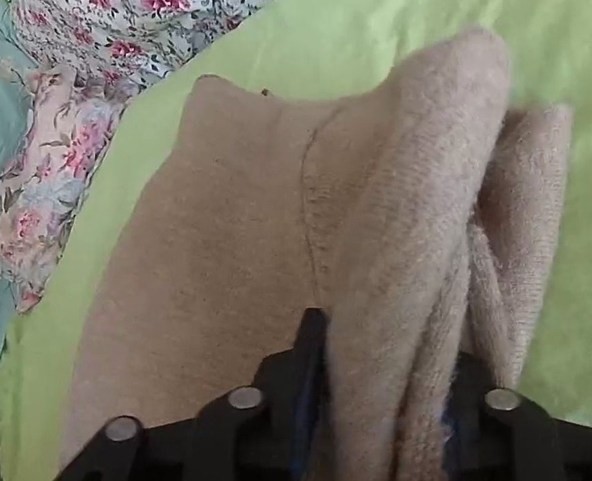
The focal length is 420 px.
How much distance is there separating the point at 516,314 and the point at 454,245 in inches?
1.17

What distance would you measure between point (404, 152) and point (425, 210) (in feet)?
0.054

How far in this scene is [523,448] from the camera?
0.201 feet

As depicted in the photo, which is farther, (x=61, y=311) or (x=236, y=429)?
(x=61, y=311)

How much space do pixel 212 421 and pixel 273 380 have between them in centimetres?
1.9

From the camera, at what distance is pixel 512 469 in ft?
0.190

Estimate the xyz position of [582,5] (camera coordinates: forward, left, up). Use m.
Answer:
(0.127, -0.120, 0.103)

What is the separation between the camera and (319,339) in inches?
4.12

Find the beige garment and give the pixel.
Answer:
(240, 201)

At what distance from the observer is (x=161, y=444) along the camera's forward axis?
0.078 meters

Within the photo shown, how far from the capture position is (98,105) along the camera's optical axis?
2.104 feet

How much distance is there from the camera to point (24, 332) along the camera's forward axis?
61.5 centimetres

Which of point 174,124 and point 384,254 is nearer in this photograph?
point 384,254

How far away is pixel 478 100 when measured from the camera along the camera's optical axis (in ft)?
0.327

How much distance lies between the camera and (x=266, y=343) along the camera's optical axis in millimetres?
148

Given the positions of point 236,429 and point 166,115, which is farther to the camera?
point 166,115

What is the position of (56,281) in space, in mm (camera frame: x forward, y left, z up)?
(594, 392, -71)

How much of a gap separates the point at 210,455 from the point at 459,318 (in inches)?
2.57
